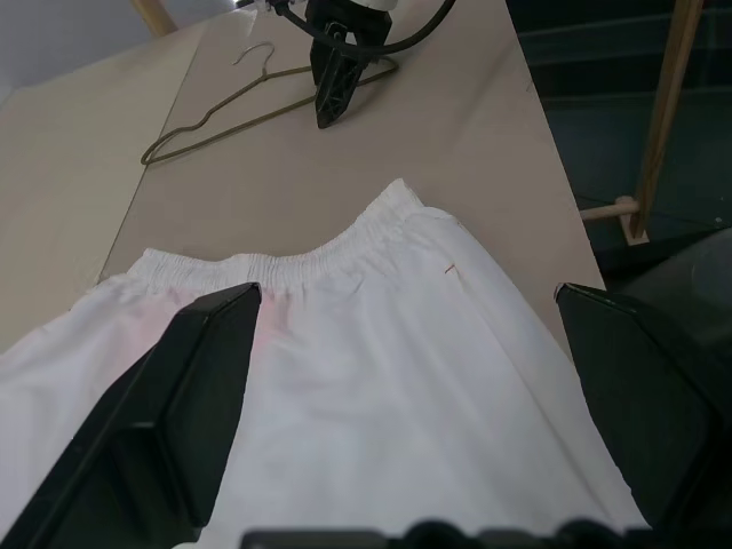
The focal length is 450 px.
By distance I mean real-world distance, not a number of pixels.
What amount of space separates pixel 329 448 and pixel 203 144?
0.350 m

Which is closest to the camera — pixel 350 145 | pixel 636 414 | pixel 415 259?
pixel 636 414

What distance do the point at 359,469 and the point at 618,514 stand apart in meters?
0.116

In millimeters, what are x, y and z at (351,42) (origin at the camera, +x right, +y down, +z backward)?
(-12, -192, -372)

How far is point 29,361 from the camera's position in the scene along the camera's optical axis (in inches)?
13.69

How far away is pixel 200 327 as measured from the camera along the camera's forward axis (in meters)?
0.074

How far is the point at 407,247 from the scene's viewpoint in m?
0.280

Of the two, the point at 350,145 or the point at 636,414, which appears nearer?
the point at 636,414

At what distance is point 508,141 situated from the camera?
1.067 ft

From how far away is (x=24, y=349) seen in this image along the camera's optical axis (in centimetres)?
35.6

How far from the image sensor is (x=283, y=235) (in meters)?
0.347

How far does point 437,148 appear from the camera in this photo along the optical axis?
34.5 centimetres

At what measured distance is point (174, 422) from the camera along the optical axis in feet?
0.203

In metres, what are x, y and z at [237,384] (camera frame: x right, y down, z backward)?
(-0.025, 0.021, -0.087)

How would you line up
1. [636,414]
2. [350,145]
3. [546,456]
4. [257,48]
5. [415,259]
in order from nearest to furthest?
[636,414], [546,456], [415,259], [350,145], [257,48]

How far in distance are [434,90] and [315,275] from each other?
0.198 m

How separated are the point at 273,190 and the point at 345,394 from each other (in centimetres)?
20.0

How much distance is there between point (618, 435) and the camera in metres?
0.081

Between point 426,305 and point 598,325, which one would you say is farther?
point 426,305

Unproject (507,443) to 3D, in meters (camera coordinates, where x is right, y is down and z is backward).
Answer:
(0.066, 0.079, -0.209)

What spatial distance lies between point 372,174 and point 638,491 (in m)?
0.303

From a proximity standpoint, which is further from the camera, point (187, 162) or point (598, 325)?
point (187, 162)

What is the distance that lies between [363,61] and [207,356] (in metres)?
0.349
